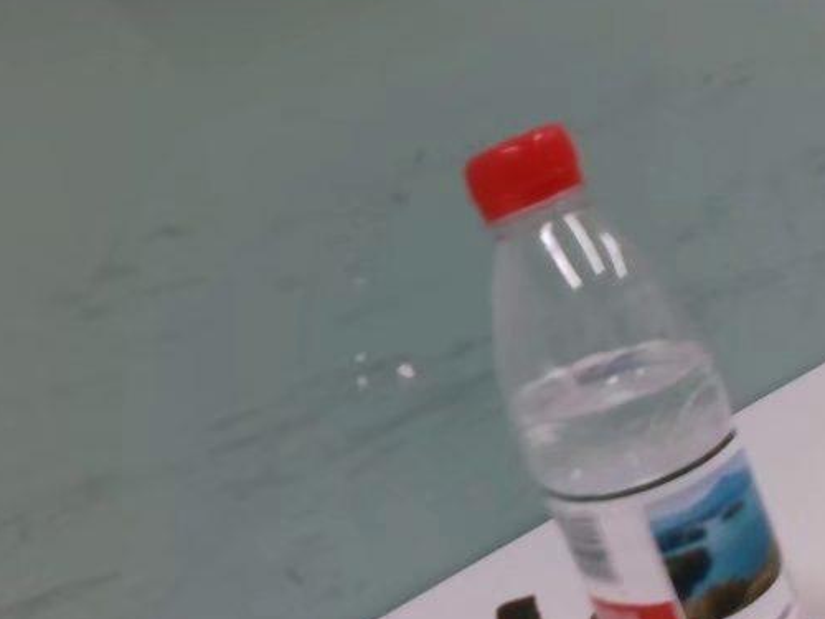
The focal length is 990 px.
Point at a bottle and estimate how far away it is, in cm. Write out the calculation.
Position in the image: (617, 403)
Endpoints: (520, 448), (718, 376)
Span in pixels = sqrt((718 - 520)^2 + (448 - 376)^2) = 211 px
True span: about 6.2 cm
Depth = focal length * true span / span in pixels = 990 * 6.2 / 211 = 29.1 cm
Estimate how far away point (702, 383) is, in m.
0.282
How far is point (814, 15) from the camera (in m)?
0.675
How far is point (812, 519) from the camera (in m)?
0.500
